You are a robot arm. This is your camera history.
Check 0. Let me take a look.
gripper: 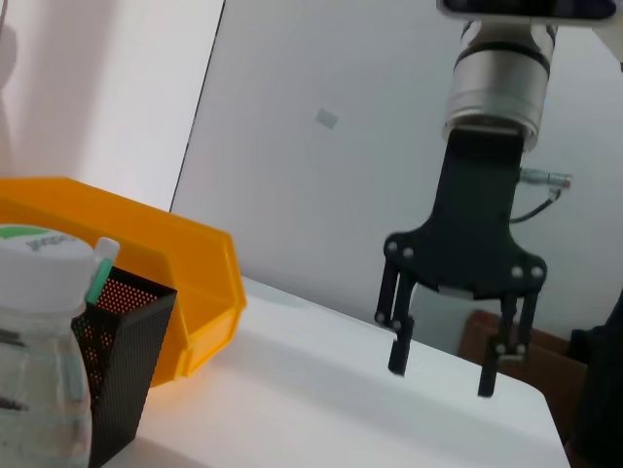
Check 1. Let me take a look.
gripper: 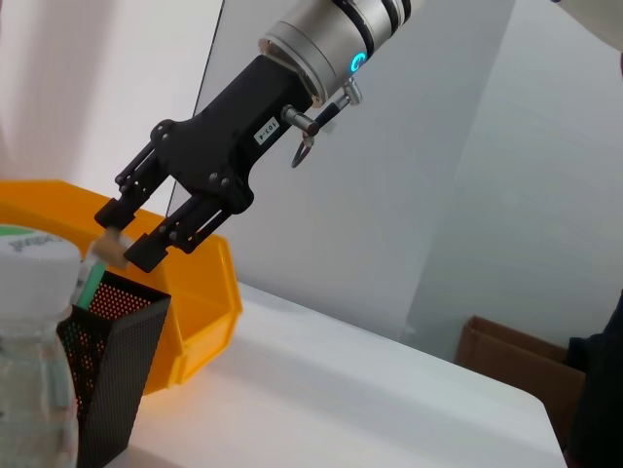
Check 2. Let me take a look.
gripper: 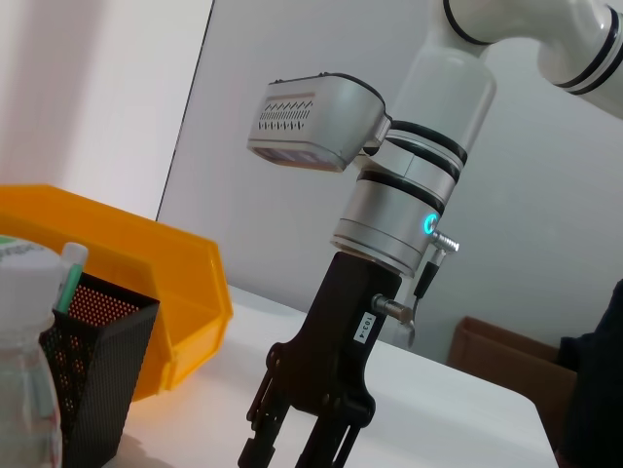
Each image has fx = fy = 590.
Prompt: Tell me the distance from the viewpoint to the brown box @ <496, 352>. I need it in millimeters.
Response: 2401 mm.

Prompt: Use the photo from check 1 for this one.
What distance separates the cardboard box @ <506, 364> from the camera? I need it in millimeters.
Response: 2397 mm.

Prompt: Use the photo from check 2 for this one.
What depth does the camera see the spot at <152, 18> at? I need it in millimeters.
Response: 741 mm.

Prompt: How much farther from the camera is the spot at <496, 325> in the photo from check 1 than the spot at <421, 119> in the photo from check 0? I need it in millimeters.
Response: 1789 mm.

